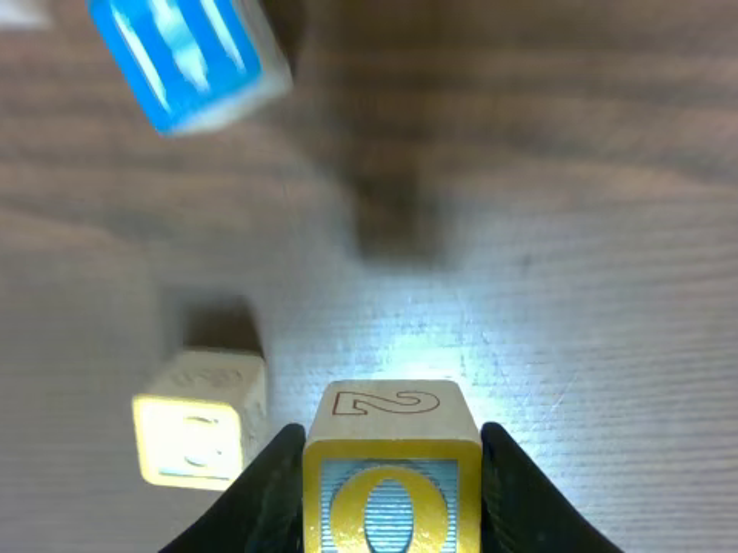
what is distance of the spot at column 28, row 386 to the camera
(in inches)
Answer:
7.1 inches
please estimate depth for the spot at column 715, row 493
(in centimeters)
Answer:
17.1 centimeters
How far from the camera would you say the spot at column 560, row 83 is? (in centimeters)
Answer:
13.4 centimeters
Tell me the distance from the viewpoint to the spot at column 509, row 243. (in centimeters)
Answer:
14.9 centimeters
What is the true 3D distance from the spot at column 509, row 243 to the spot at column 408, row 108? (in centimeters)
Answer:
5.0 centimeters
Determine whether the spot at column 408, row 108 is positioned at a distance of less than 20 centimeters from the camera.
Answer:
yep
